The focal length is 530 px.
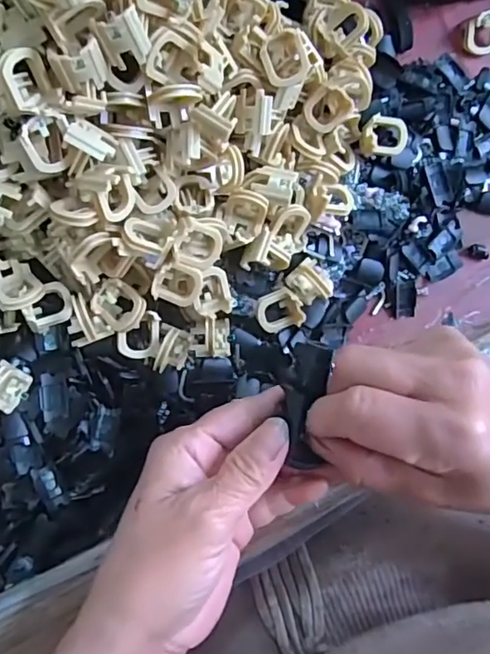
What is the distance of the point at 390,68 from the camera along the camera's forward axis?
313 mm

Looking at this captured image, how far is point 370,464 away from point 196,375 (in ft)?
0.345

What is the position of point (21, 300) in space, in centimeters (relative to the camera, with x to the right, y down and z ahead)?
(-10.8, -1.3, 24.9)

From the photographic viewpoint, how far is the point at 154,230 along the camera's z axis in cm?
25.6

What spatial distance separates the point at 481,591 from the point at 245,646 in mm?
127

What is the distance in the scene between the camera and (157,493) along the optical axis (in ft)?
0.711

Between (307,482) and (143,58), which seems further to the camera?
(307,482)

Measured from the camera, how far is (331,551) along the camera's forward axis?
30.5 cm

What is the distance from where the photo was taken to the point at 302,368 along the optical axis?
23.6 cm

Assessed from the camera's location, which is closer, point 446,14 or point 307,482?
point 307,482

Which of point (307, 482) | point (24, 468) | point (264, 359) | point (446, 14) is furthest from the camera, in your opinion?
point (446, 14)

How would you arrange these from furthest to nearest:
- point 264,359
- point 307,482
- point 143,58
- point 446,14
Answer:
point 446,14, point 264,359, point 307,482, point 143,58

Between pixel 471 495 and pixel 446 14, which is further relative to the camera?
pixel 446 14

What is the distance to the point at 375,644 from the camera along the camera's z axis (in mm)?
242

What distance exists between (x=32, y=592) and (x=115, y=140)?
0.225 m

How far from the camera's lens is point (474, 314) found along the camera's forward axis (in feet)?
1.086

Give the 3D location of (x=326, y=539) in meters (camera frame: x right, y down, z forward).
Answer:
(0.045, 0.119, 0.310)

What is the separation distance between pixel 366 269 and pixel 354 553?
15.7cm

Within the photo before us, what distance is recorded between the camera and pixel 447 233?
0.322 m

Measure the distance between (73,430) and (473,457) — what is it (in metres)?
0.188

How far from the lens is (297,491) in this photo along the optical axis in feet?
0.799

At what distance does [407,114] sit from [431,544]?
24.6 cm

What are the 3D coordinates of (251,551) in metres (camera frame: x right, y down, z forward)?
(0.003, 0.119, 0.291)
